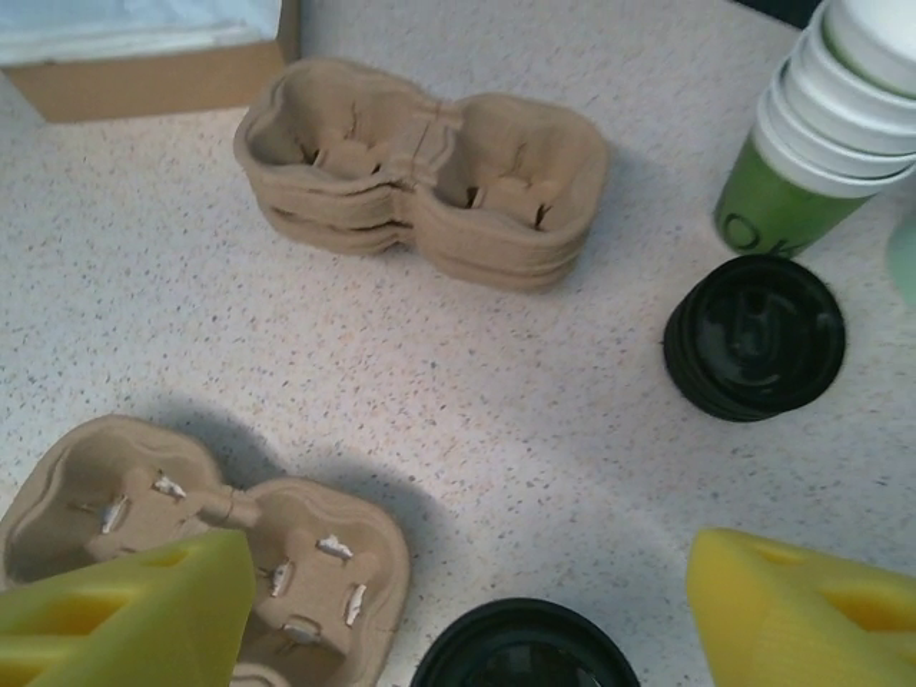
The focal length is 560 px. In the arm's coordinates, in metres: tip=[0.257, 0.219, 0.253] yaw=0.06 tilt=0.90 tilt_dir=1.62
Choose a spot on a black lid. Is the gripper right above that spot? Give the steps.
Black lid: pixel (513, 643)
Spot straight below the gripper: (466, 597)
Offset right in the picture ≈ 0.016 m
Offset up in the picture ≈ -0.019 m
Picture right, in the arm's axes = (cos(yaw), sin(yaw)) = (cos(0.06), sin(0.06)) = (0.998, 0.060)
Picture up, in the arm's axes = (-sin(yaw), cos(yaw)) = (-0.060, 0.998)
Move = offset right × picture right + offset up × picture up = 0.016 × (0.998, 0.060) + (-0.019) × (-0.060, 0.998) = (0.017, -0.018) m
Target = tip + move = (0.257, 0.219) + (0.017, -0.018) = (0.274, 0.201) m
Length of the move = √(0.017² + (-0.018)²) = 0.025 m
Lined up (within 0.02 m)? 0.025 ≥ 0.02, so no
